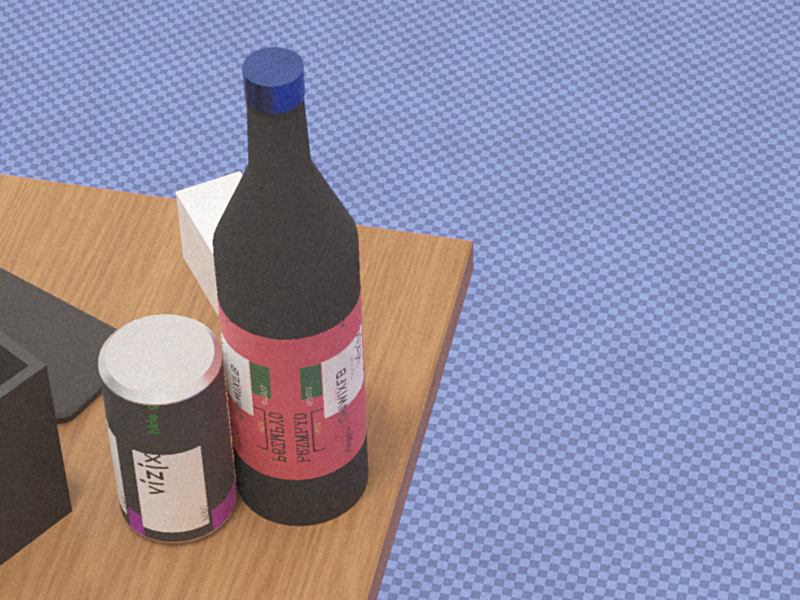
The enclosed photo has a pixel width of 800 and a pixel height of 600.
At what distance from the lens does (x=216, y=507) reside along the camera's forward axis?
4.387ft

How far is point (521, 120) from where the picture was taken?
275.2cm

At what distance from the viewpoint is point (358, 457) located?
134.4 centimetres

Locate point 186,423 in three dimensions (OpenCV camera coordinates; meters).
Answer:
(-0.113, 0.065, 1.277)

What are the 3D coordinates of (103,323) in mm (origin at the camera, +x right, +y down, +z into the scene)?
(-179, 14, 1459)

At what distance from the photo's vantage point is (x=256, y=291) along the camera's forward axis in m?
1.227

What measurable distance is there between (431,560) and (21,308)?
0.904m

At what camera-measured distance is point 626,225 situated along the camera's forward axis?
8.613 feet

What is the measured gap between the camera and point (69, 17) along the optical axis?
2901mm

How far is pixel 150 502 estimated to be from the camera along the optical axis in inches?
51.98

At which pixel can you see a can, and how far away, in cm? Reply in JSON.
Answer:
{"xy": [168, 427], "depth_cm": 127.5}

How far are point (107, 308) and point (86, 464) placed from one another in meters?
0.127

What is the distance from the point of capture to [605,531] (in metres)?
2.322

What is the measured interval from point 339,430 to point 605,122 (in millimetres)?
1486

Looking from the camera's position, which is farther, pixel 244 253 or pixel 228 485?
pixel 228 485

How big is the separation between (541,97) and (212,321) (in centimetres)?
136.1

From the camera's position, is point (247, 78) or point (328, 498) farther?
point (328, 498)

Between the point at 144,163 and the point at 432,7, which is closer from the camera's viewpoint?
the point at 144,163
